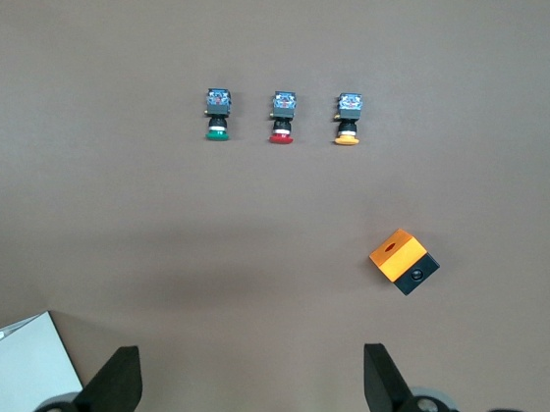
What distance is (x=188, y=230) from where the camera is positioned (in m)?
0.664

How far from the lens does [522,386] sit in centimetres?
68.3

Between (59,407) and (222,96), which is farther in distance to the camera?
(222,96)

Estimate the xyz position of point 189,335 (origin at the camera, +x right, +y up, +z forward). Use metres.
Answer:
(-0.157, -0.237, 0.688)

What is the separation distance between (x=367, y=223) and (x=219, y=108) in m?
0.313

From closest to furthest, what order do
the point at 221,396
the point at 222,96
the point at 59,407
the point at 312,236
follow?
1. the point at 59,407
2. the point at 222,96
3. the point at 312,236
4. the point at 221,396

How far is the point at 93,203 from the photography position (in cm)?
66.3

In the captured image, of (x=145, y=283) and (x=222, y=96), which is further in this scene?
(x=145, y=283)

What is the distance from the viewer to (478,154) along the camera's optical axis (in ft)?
2.078

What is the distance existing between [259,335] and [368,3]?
59.3 centimetres

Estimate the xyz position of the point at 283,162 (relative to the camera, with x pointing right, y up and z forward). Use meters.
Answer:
(0.014, 0.074, 0.646)

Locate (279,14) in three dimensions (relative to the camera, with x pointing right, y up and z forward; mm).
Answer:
(7, 310, 616)

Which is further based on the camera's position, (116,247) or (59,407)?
(116,247)

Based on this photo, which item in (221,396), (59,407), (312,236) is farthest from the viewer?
(221,396)

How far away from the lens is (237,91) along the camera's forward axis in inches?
24.95

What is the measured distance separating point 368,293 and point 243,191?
28.5cm

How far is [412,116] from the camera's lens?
2.067 feet

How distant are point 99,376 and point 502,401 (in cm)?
80.2

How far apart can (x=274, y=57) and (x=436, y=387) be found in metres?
0.656

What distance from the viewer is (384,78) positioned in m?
0.624

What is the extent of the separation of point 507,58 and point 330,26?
291mm

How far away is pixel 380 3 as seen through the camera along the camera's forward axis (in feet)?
1.997

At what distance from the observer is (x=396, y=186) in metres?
0.645
